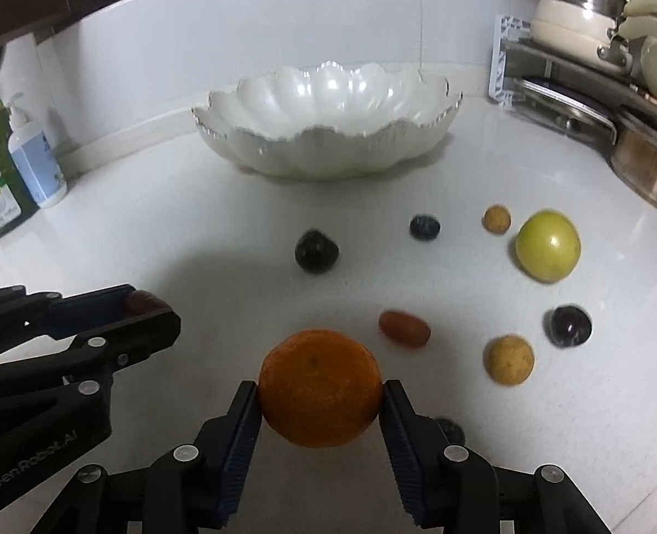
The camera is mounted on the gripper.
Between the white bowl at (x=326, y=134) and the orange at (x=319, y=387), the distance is 0.188 m.
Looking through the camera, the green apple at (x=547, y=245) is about 0.182 m away.
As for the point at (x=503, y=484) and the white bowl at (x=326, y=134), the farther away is the white bowl at (x=326, y=134).
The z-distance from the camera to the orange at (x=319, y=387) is 0.101 m.
